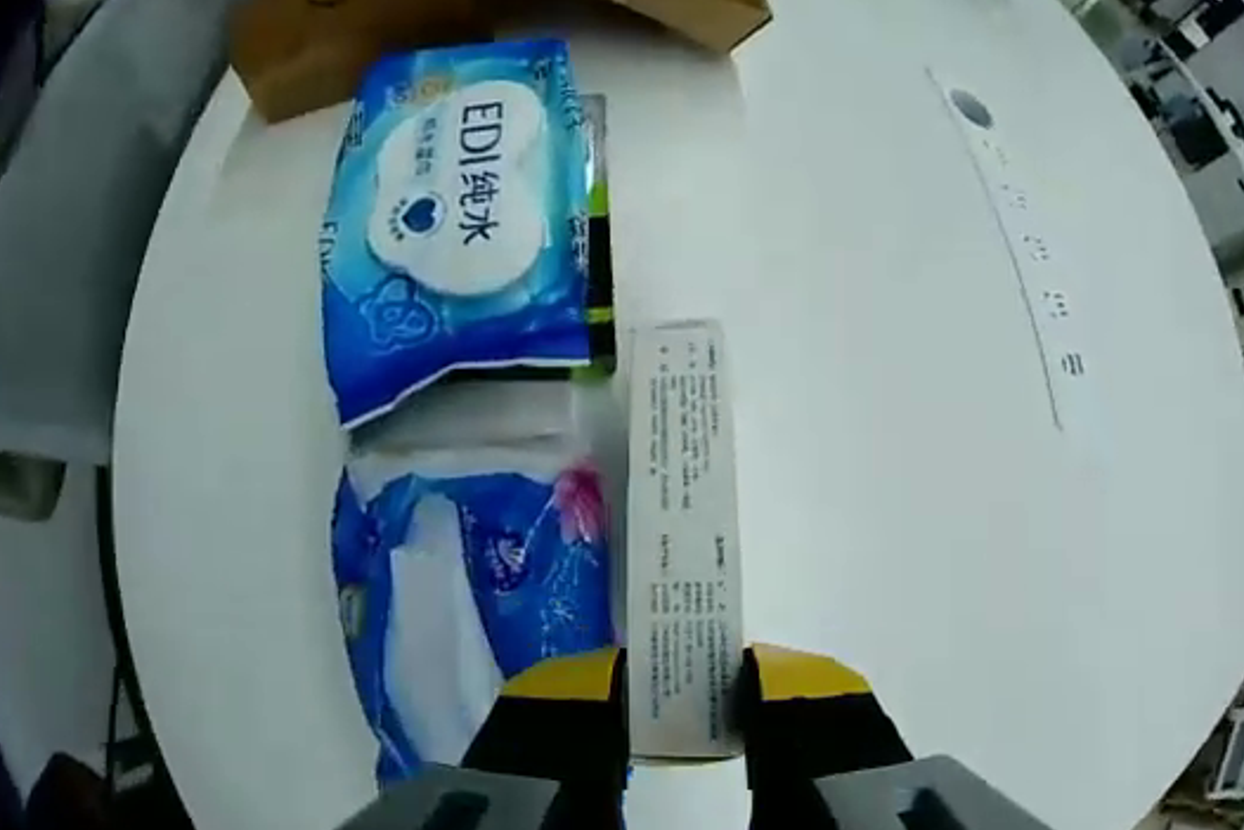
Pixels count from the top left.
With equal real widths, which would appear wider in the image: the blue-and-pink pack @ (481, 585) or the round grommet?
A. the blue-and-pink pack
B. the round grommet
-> A
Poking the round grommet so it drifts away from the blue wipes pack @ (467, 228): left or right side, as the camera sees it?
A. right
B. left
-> B
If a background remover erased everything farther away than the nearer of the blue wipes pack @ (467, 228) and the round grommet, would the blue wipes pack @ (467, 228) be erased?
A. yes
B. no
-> B
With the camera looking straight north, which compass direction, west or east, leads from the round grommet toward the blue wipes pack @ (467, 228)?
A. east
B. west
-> B
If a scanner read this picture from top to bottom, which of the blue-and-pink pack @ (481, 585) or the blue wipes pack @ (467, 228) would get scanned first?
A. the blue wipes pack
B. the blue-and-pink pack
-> A
